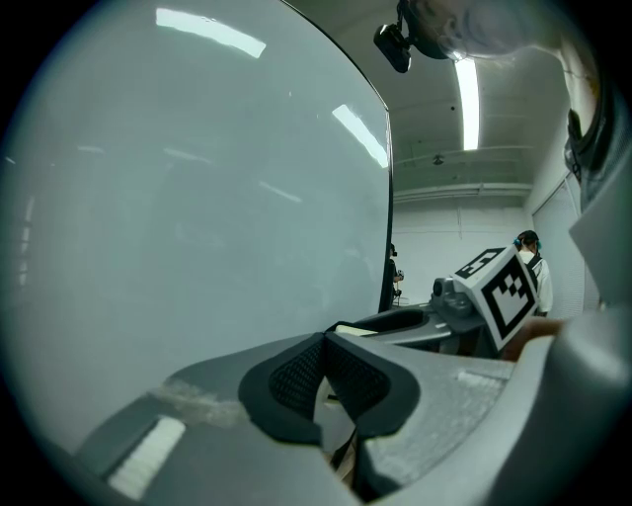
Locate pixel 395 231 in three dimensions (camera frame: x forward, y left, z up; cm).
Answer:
(341.2, -192.1, 55.5)

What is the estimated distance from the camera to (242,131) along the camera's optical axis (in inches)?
4.36

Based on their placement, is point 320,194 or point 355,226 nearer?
point 320,194

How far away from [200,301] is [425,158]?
383.3cm

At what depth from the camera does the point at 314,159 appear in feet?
0.576

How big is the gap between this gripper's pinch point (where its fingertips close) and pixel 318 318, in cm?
8.9

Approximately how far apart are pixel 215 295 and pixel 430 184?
415.0cm

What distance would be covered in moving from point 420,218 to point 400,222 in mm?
482

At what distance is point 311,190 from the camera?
17.6cm

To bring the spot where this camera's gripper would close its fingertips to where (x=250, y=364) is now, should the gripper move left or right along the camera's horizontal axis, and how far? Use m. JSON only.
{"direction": "left", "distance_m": 0.040}

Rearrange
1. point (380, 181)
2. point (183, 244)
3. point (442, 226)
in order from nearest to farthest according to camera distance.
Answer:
point (183, 244), point (380, 181), point (442, 226)

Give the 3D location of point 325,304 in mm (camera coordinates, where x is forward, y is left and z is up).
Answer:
(200, -11, -70)

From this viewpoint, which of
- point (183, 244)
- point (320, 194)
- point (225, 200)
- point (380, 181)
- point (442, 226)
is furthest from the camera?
point (442, 226)

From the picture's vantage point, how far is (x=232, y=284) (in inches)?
4.65

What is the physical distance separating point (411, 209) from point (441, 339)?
156.85 inches

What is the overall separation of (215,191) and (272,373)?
133 millimetres

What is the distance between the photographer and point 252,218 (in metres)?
0.129

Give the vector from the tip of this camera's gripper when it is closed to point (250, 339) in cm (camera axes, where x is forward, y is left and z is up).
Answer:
(1.7, 7.4, -3.0)

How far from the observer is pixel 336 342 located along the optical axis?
3.41 inches

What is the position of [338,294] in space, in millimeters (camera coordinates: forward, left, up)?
(218, -31, -60)

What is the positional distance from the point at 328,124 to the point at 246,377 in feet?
0.968

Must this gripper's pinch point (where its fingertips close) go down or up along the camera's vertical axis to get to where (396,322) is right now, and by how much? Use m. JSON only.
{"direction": "down", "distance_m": 0.032}

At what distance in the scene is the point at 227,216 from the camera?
0.114m

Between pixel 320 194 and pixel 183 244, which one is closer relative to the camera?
pixel 183 244

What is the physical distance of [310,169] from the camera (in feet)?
0.567

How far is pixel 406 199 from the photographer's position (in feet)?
10.613
